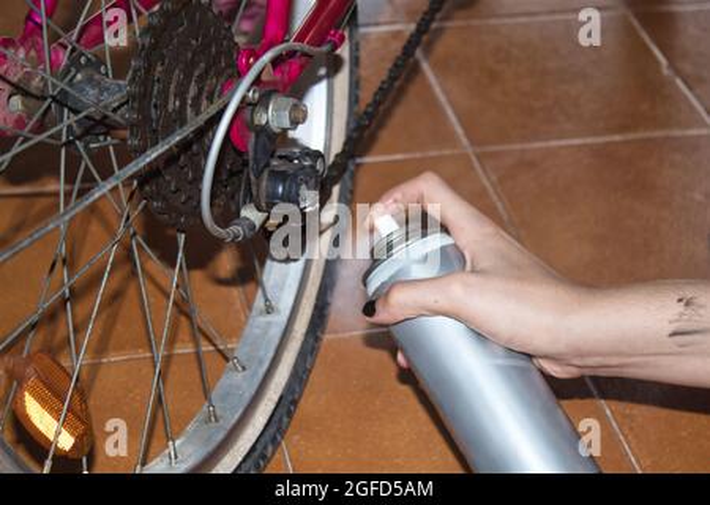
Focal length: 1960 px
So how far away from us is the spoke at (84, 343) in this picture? About 1.293 m.
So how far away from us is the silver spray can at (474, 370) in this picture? About 1.215 m.
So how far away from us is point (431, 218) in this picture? About 1.264 m.
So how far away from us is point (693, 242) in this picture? About 1.606 m.
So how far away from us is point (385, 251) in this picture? About 1.243 m.
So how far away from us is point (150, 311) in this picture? About 1.509 m.
